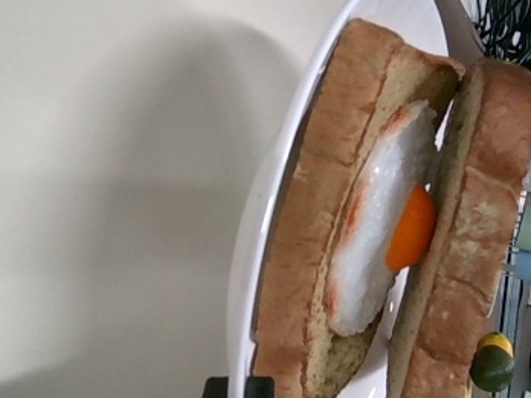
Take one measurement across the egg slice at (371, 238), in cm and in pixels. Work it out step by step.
Real size ≈ 8.3 cm
Edge pixels: (339, 334), (419, 100)
Size in the image = sqrt((419 - 339)^2 + (334 - 100)^2) = 247 px
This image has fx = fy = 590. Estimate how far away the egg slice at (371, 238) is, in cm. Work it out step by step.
Distance from the camera = focal length * real size / size in the image = 590 * 8.3 / 247 = 19.8 cm
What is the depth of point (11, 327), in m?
0.17
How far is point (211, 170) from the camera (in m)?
0.25
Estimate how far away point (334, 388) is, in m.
0.21
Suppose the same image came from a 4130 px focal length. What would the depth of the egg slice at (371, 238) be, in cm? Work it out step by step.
Distance from the camera = focal length * real size / size in the image = 4130 * 8.3 / 247 = 138.8 cm
